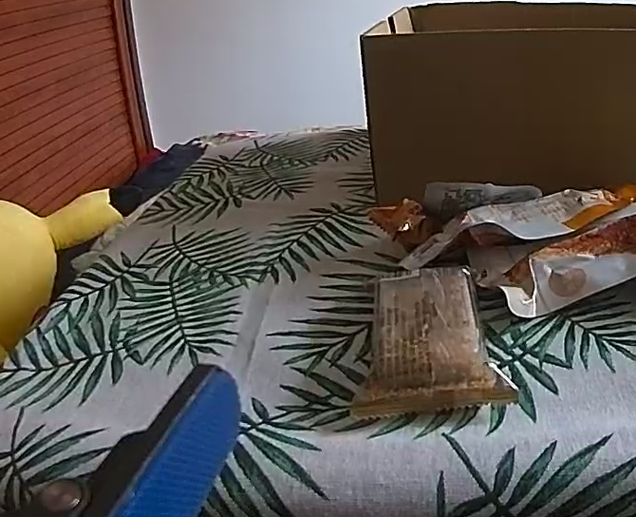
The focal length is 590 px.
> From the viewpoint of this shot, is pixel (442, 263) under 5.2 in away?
No
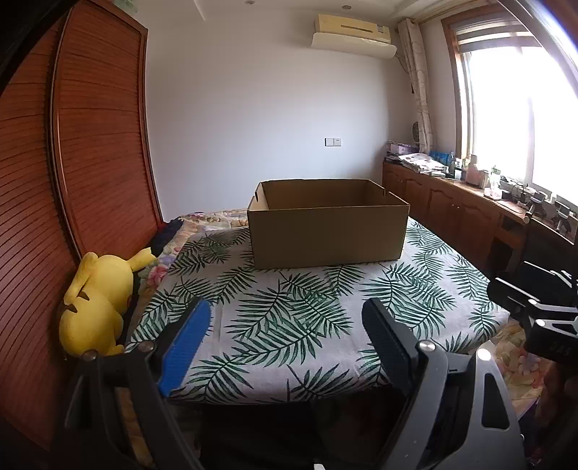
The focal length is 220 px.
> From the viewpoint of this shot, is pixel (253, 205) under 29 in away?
Yes
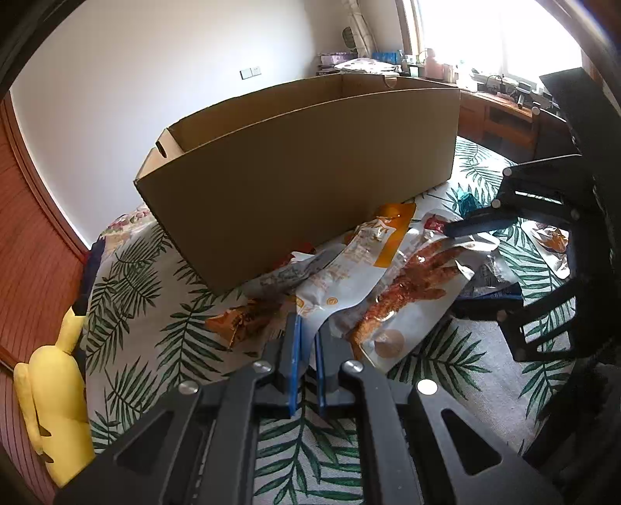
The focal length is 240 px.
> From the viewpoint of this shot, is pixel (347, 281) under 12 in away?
Yes
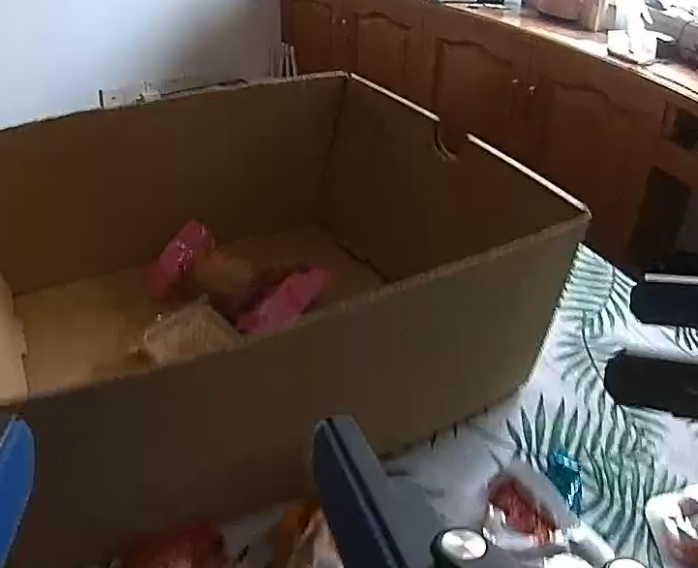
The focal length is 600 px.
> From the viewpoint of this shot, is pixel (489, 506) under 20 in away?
Yes
